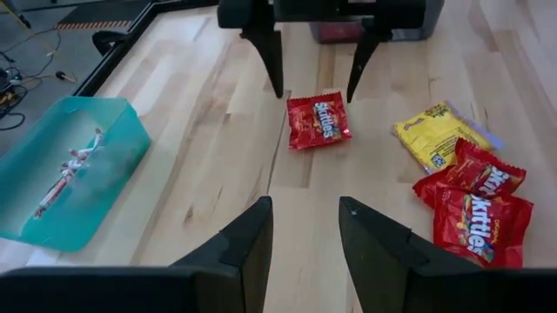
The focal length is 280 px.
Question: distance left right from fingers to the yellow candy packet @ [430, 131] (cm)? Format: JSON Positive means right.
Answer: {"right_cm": 14.3}

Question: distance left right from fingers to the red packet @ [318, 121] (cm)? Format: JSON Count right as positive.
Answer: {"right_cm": 3.2}

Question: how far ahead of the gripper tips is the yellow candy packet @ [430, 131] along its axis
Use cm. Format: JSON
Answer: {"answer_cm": 18.6}

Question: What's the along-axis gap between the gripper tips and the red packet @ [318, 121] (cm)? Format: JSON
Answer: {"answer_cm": 23.1}

